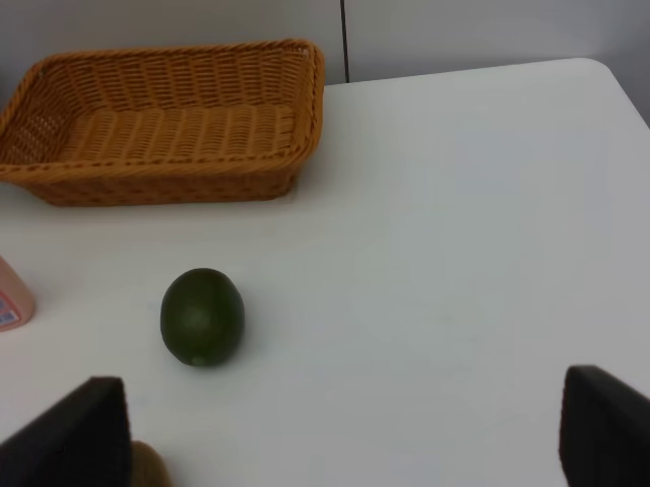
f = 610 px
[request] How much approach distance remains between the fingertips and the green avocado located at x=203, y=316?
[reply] 262 millimeters in the pointing direction.
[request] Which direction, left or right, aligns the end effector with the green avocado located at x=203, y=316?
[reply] Left, that's it.
